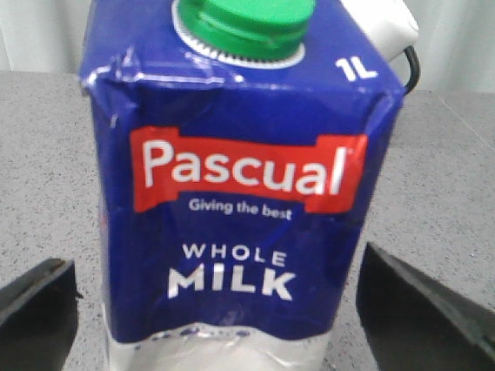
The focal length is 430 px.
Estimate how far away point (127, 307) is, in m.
0.116
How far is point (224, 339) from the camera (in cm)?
13.0
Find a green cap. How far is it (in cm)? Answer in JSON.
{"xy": [243, 22], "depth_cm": 8.8}
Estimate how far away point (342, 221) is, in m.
0.107
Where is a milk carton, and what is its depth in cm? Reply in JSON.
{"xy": [238, 222], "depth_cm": 10.7}
